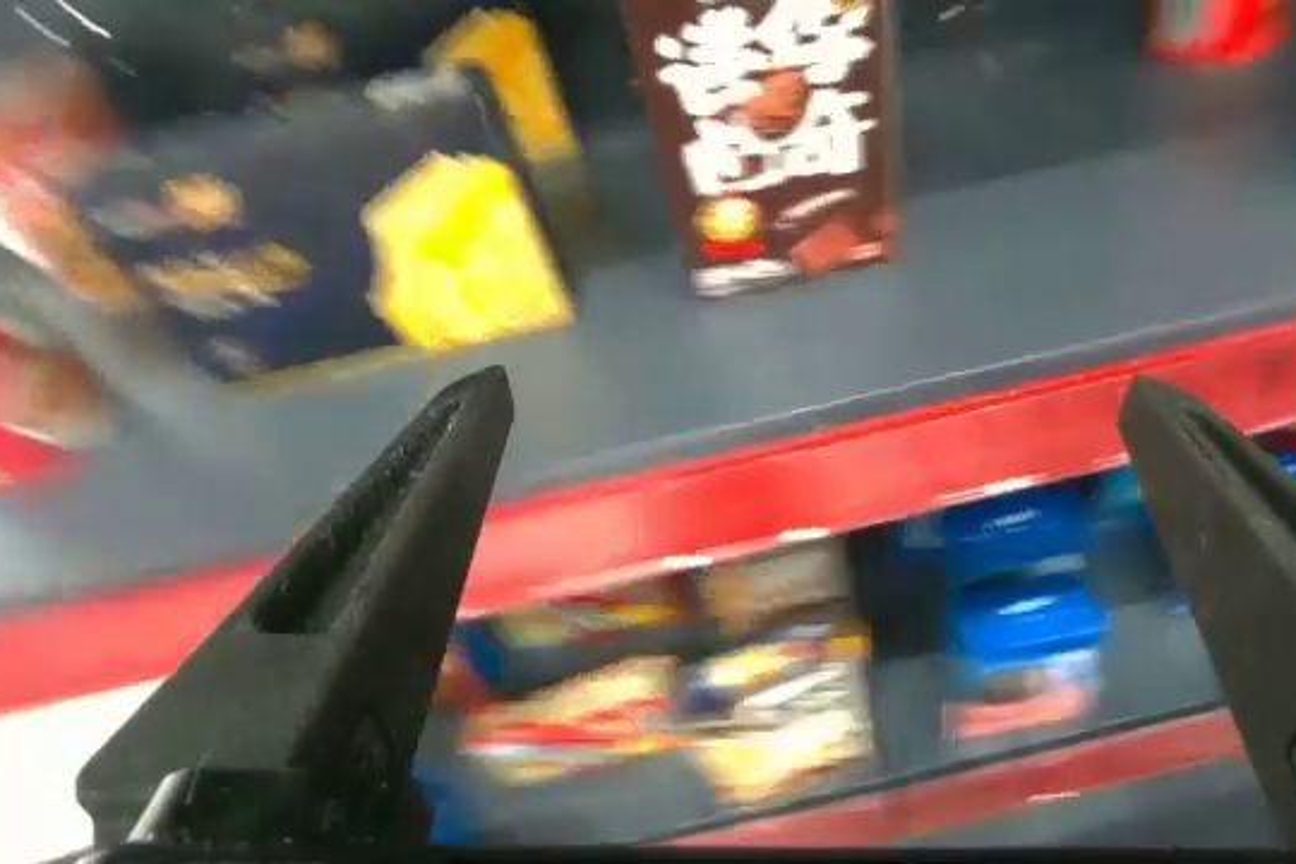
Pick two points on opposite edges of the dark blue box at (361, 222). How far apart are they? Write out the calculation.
True size ≈ 16.0 cm
Edge pixels: (119, 267), (532, 191)
Apparent size = √((532 - 119)² + (267 - 191)²) = 420 px
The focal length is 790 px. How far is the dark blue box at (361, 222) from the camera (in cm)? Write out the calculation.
Distance from the camera = focal length × true size / apparent size = 790 × 16.0 / 420 = 30.1 cm
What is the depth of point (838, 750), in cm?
56.1
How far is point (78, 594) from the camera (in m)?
0.283
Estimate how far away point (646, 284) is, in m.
0.351
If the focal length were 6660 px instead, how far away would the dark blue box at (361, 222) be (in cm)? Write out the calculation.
Distance from the camera = focal length × true size / apparent size = 6660 × 16.0 / 420 = 253.7 cm
